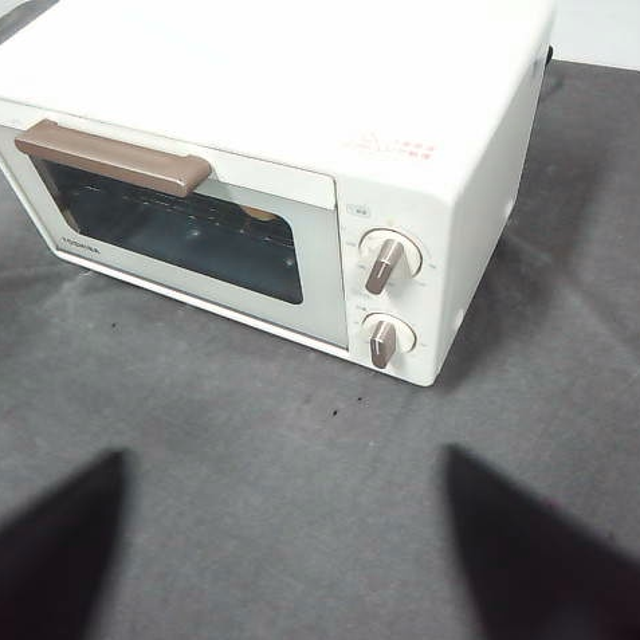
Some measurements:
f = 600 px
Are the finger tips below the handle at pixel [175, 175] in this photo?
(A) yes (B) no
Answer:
A
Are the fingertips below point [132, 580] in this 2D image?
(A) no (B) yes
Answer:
A
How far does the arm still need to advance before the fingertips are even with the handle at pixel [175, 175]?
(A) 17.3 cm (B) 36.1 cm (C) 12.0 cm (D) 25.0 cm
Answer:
D
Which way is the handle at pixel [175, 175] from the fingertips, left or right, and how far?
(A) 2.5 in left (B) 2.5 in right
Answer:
A
